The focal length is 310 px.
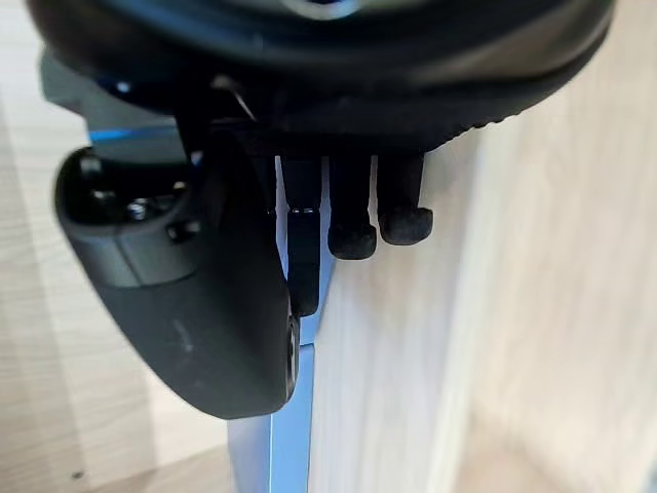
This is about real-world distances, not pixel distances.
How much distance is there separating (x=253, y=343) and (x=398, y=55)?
2.27 inches

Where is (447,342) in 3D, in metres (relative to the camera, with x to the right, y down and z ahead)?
(0.046, 0.038, 0.126)

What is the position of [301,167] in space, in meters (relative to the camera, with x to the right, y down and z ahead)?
(-0.013, -0.032, 0.125)

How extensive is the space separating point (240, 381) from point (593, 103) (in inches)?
6.76

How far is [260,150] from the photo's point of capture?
0.085 m

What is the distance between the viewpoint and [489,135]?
0.342 ft

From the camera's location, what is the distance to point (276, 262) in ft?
0.234

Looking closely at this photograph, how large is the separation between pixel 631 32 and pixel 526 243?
0.094m

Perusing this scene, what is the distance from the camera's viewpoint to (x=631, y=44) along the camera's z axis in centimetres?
12.0

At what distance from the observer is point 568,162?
0.138 meters

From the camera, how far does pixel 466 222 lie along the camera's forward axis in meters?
0.113

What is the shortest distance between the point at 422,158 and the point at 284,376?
0.088 meters

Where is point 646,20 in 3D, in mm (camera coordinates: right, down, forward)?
(124, -90, 116)

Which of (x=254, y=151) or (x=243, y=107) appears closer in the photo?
(x=243, y=107)

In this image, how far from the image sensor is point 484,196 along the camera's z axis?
10.8 cm

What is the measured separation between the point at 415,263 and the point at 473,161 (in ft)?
0.154

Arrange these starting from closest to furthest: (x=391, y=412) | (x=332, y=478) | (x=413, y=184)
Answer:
(x=413, y=184) → (x=391, y=412) → (x=332, y=478)

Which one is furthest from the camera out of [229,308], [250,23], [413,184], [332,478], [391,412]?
[332,478]

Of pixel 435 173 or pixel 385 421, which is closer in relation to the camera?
pixel 435 173

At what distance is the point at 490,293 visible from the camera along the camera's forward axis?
145 mm

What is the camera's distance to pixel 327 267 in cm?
17.8

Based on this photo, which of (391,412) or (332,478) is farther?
(332,478)
